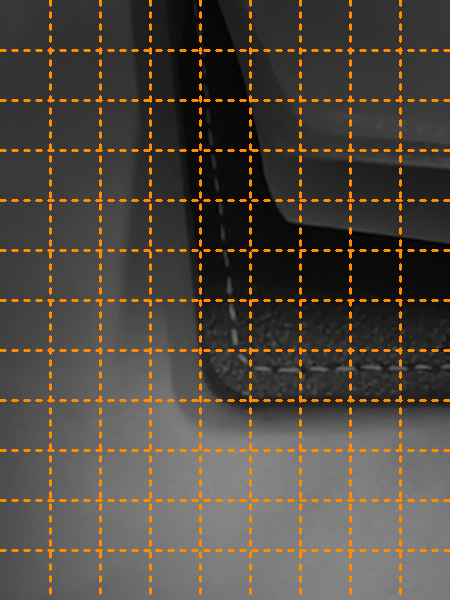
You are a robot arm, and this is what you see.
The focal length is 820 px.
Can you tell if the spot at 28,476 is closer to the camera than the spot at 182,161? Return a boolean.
true
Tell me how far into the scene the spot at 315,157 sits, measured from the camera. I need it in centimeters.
roughly 7.9 cm
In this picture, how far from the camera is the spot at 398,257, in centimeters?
roughly 9.3 cm
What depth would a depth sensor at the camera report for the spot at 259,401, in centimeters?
roughly 8.2 cm
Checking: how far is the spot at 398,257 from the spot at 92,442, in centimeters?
roughly 4.0 cm
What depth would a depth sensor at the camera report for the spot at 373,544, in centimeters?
roughly 7.7 cm
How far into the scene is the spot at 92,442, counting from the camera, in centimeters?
roughly 7.7 cm
